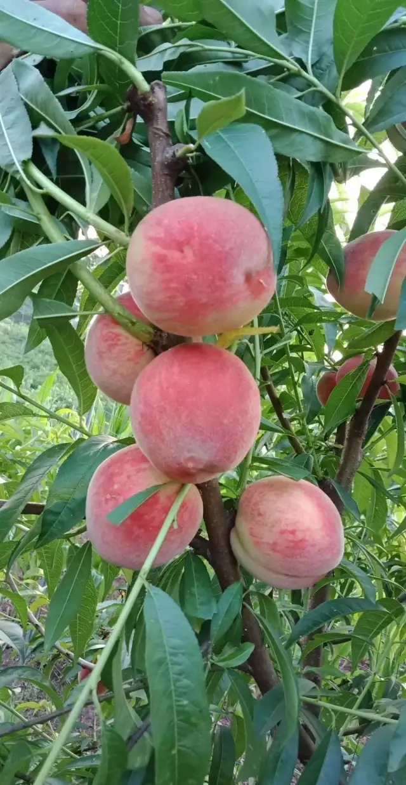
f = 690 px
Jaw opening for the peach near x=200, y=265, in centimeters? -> 6.9 cm
